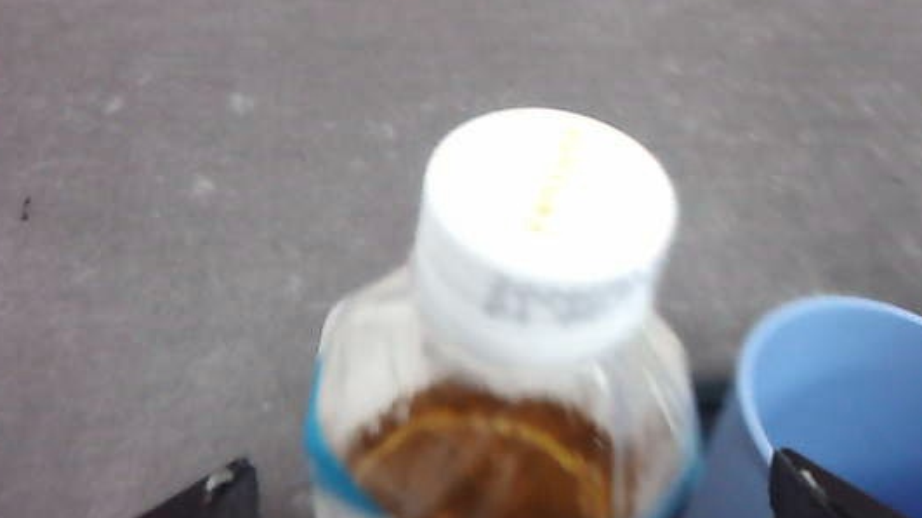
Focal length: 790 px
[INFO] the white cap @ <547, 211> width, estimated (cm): 3.3
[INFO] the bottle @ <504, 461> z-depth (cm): 11.6
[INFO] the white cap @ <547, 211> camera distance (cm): 10.3
